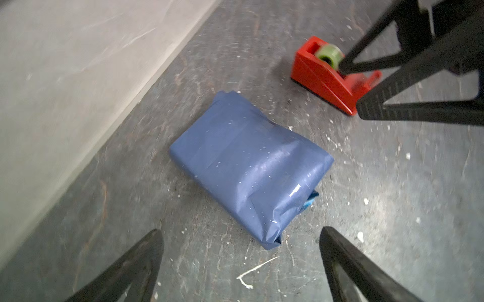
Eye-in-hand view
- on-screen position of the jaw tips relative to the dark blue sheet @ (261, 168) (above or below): below
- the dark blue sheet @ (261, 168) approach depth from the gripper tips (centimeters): 12.9
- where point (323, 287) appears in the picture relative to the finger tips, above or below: below
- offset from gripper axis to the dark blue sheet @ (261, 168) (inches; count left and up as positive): [-1.1, -1.7]
